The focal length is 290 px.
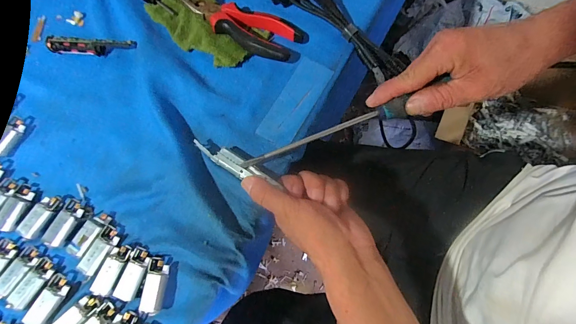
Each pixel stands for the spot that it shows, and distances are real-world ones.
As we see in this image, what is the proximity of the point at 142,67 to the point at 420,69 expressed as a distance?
0.974 feet

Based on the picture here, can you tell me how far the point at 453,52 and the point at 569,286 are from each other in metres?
0.216

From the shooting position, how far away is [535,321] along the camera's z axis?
0.253 m

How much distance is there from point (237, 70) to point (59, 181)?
0.759 ft

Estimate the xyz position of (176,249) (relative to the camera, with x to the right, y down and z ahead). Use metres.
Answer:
(-0.109, 0.086, 0.286)

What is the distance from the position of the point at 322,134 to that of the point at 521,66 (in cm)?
16.7

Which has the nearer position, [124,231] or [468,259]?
[124,231]

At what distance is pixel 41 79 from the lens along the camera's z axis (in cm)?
35.1

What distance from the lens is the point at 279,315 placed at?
1.392 ft

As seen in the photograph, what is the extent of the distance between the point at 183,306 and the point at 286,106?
9.06 inches

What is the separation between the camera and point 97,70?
35.3 centimetres

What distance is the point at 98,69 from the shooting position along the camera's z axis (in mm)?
353

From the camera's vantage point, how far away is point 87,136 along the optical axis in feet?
1.097

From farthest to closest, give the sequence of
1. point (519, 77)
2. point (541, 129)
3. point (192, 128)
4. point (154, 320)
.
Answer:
point (541, 129), point (192, 128), point (154, 320), point (519, 77)

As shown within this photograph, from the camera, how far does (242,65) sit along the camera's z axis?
35.0 centimetres

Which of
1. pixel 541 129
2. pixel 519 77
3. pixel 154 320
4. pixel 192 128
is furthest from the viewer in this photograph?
pixel 541 129

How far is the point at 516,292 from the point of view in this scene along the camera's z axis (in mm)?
268

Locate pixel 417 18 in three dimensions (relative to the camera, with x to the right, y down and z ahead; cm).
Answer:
(36.8, -40.8, 82.6)

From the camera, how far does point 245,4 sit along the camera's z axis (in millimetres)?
382

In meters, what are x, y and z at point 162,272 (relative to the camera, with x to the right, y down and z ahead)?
(-0.120, 0.105, 0.277)

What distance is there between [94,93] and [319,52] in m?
0.274

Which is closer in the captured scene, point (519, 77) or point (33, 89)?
point (519, 77)

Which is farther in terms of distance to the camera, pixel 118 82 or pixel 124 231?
pixel 118 82
